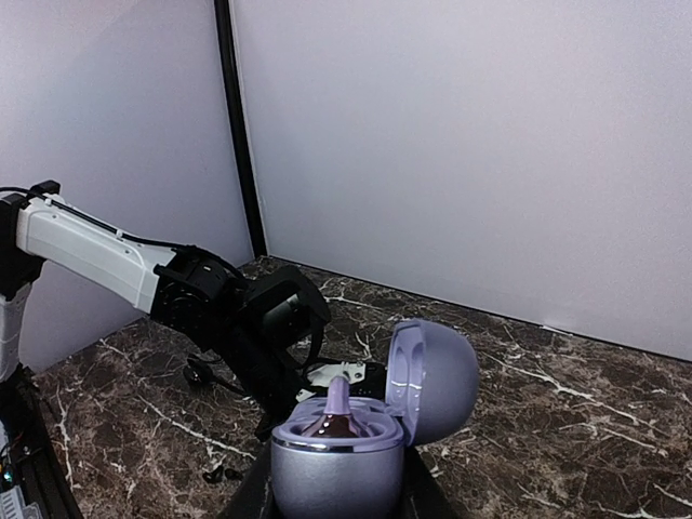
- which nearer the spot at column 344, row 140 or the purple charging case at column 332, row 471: The purple charging case at column 332, row 471
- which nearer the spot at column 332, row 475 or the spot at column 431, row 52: The spot at column 332, row 475
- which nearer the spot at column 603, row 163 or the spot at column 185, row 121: The spot at column 603, row 163
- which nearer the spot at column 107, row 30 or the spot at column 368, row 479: The spot at column 368, row 479
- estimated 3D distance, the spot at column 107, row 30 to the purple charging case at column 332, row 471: 0.941 m
